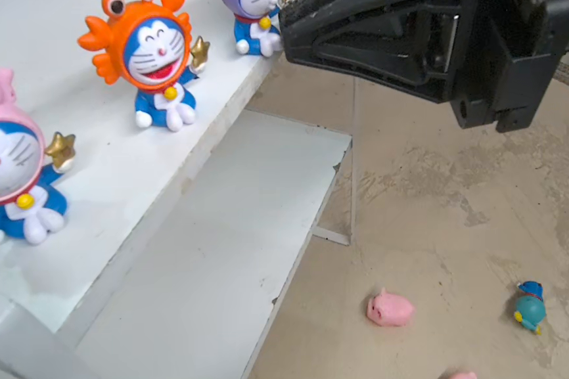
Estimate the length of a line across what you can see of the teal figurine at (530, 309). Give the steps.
Actual size ≈ 5.0 cm
Opposite edges: (528, 330), (534, 281)
Apparent size = sqrt((534 - 528)^2 + (330 - 281)^2) = 49 px
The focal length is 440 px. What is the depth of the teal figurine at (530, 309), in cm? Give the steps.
Depth = focal length * actual size / apparent size = 440 * 5.0 / 49 = 44.9 cm
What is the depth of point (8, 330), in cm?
10.6
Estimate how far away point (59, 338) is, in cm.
12.3
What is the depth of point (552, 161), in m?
0.61
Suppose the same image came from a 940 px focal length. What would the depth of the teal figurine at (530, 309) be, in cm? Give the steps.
Depth = focal length * actual size / apparent size = 940 * 5.0 / 49 = 95.9 cm
